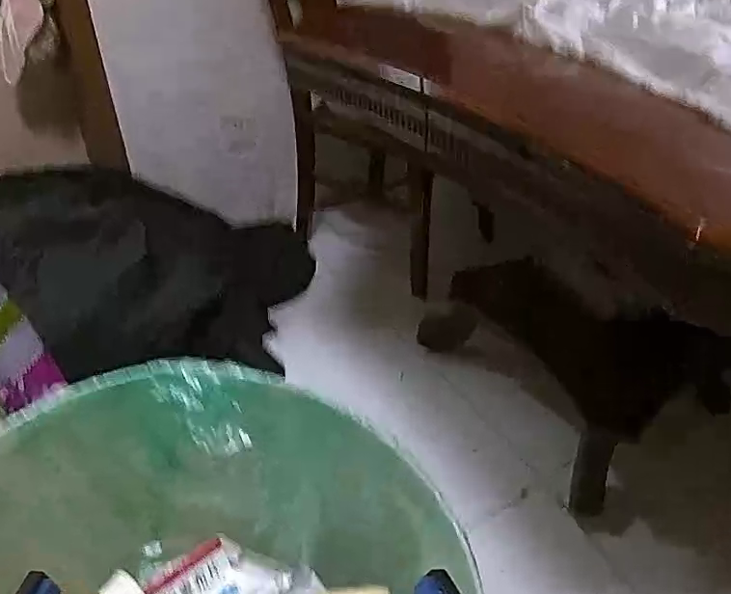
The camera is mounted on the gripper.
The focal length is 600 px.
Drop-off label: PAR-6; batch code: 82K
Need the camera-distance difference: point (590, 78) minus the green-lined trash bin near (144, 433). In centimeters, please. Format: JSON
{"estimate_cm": 33.3}

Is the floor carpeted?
No, it's tiled.

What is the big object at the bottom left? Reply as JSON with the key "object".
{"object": "round green tub"}

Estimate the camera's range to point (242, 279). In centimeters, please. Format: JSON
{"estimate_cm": 143.2}

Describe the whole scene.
This is an indoor room with a pale tiled floor and a whitish wall. A round green container with some packaging in it fills the bottom left, and black material is bunched up behind it. On the right is reddish-brown wooden furniture with whitish crinkled material on top and dark shapes in the shadow beneath.

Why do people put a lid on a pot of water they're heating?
A lid keeps heat in, so the water boils sooner.

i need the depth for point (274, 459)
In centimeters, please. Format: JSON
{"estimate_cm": 26.3}

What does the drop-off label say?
The drop-off label says PAR-6.

